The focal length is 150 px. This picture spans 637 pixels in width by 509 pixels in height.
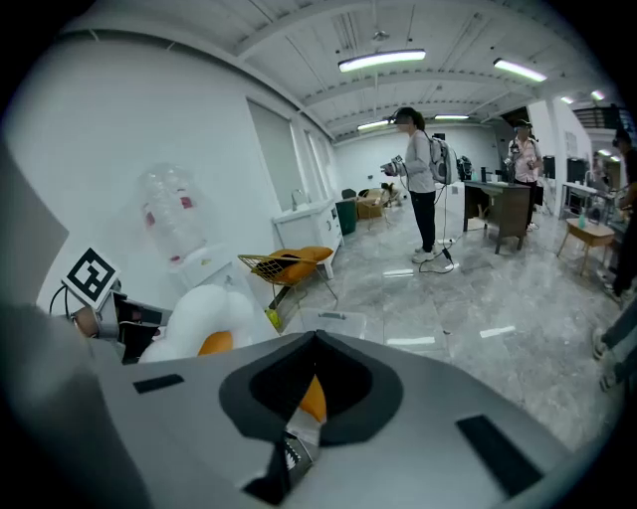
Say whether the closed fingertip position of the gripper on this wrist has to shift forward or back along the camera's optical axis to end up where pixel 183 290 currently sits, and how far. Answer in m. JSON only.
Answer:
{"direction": "forward", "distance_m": 0.409}

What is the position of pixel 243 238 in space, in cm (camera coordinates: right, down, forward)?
(-62.2, -16.7, 115.5)

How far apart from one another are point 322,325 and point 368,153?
5607 mm

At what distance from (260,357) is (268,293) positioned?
1421mm

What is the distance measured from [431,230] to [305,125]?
132.12 inches

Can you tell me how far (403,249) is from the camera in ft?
5.917

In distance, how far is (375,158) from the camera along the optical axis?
14.502 ft

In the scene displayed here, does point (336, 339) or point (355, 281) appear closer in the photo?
point (336, 339)

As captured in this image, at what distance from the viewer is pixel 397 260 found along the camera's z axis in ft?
5.293

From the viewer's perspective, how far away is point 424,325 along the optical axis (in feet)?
2.739

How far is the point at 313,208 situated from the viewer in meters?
1.425

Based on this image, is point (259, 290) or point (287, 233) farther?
point (287, 233)

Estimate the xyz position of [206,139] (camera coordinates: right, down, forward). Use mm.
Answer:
(-845, -895, 792)

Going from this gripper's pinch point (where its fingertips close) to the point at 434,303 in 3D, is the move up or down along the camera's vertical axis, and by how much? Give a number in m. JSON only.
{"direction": "down", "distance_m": 0.292}

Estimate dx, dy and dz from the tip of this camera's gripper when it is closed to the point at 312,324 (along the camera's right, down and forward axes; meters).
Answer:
(-0.037, 0.374, 0.812)

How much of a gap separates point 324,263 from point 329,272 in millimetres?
122

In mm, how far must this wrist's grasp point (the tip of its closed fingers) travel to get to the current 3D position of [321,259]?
868

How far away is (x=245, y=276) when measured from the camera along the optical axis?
1140mm

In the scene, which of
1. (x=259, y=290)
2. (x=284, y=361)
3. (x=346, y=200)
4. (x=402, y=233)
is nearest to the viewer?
(x=284, y=361)

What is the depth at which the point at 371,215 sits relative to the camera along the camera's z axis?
3341mm

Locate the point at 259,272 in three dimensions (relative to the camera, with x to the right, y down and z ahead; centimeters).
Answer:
(-38.8, 9.5, 93.7)

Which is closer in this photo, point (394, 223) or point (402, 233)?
point (402, 233)

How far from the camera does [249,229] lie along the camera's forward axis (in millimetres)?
1217

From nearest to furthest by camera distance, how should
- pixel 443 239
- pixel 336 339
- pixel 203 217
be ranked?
pixel 336 339 → pixel 203 217 → pixel 443 239

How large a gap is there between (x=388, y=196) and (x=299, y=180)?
2737 mm

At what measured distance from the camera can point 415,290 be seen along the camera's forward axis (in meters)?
1.133

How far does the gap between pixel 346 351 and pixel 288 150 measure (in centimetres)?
293.2
